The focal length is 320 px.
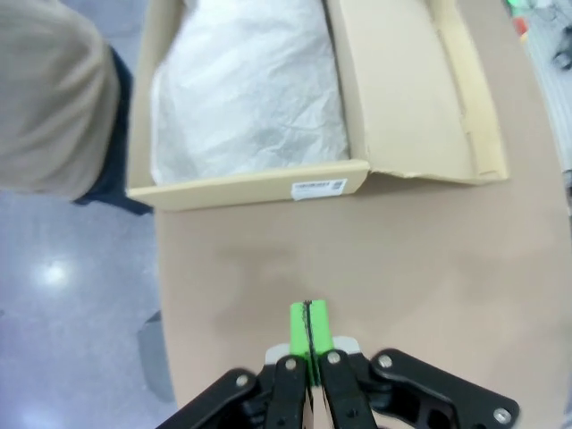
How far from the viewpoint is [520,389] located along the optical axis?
353mm

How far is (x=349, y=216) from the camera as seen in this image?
371 mm

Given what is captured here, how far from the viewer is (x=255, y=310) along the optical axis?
14.35 inches

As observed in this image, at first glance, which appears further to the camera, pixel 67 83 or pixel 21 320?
pixel 21 320

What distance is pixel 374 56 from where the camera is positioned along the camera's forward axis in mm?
282

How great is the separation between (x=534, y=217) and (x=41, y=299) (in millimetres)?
1817

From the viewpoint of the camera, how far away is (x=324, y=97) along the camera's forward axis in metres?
0.33

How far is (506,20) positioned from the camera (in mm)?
391

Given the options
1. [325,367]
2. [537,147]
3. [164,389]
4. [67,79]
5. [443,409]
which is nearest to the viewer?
[443,409]

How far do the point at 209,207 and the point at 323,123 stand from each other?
0.533 ft

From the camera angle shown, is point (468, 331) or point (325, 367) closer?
point (325, 367)

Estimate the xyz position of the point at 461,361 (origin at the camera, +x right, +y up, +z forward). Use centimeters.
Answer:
(22.0, -16.8, 35.8)

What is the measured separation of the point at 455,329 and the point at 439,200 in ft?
0.54

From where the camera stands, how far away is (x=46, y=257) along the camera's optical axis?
1237 mm

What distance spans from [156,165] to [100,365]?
1.33 meters

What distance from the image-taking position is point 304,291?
36.6 cm

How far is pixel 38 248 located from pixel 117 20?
1.31 meters

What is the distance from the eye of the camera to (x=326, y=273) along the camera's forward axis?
0.37 m

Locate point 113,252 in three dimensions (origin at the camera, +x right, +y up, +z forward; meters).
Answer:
(-0.770, -0.087, 1.243)

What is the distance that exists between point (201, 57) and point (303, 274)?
26.7 cm

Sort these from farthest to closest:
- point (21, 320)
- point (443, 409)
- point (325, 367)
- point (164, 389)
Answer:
point (21, 320) > point (164, 389) > point (325, 367) > point (443, 409)

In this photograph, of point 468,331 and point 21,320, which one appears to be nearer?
point 468,331

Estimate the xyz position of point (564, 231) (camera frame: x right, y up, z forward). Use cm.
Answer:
(41.0, 0.2, 36.4)
